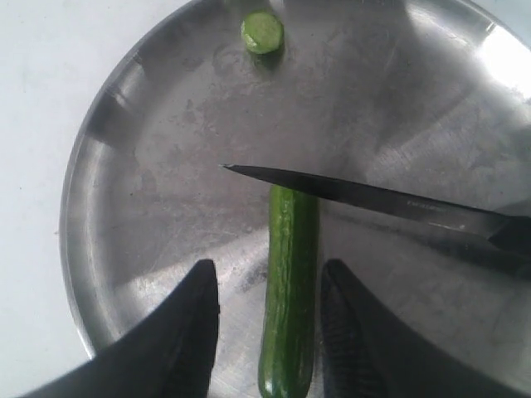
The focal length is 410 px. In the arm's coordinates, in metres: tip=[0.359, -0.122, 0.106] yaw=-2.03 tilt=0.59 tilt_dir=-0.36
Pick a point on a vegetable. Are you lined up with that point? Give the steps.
Vegetable: pixel (286, 356)
Where the gripper would land: (276, 284)
Gap right in the image ≈ 0.005 m
Gap up in the image ≈ -0.028 m
Image right, in the arm's axes = (cos(yaw), sin(yaw)) = (cos(-2.03), sin(-2.03)) = (-0.443, -0.896)
Image up, in the arm's axes = (-sin(yaw), cos(yaw)) = (0.896, -0.443)
Move = gap right · image right + gap up · image up = 0.005 · (-0.443, -0.896) + (-0.028) · (0.896, -0.443) = (-0.027, 0.008) m
Target = tip + move = (0.359, -0.122) + (-0.027, 0.008) = (0.332, -0.114) m
Length of the move = √((-0.027)² + 0.008²) = 0.028 m
Lined up (within 0.02 m)? 0.028 ≥ 0.02, so no
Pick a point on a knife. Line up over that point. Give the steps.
Knife: pixel (461, 217)
Where the gripper would land: (276, 284)
Gap right in the image ≈ 0.082 m
Gap up in the image ≈ 0.029 m
Image right, in the arm's axes = (cos(yaw), sin(yaw)) = (cos(-2.03), sin(-2.03)) = (-0.443, -0.896)
Image up, in the arm's axes = (-sin(yaw), cos(yaw)) = (0.896, -0.443)
Move = gap right · image right + gap up · image up = 0.082 · (-0.443, -0.896) + 0.029 · (0.896, -0.443) = (-0.010, -0.086) m
Target = tip + move = (0.359, -0.122) + (-0.010, -0.086) = (0.349, -0.208) m
Length of the move = √((-0.010)² + (-0.086)²) = 0.087 m
Lined up before moving (within 0.02 m)? 0.087 ≥ 0.02, so no
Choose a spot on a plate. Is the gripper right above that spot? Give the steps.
Plate: pixel (393, 94)
Where the gripper would land: (276, 284)
Gap right in the image ≈ 0.062 m
Gap up in the image ≈ 0.098 m
Image right, in the arm's axes = (cos(yaw), sin(yaw)) = (cos(-2.03), sin(-2.03)) = (-0.443, -0.896)
Image up, in the arm's axes = (-sin(yaw), cos(yaw)) = (0.896, -0.443)
Move = gap right · image right + gap up · image up = 0.062 · (-0.443, -0.896) + 0.098 · (0.896, -0.443) = (0.060, -0.099) m
Target = tip + move = (0.359, -0.122) + (0.060, -0.099) = (0.419, -0.221) m
Length of the move = √(0.060² + (-0.099)²) = 0.116 m
Lined up (within 0.02 m)? 0.116 ≥ 0.02, so no
